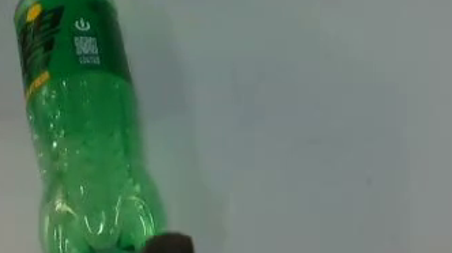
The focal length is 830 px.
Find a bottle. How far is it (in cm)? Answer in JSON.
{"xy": [101, 212], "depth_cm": 41.0}
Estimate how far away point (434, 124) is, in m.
0.499
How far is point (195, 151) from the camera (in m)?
0.487
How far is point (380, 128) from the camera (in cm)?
49.7
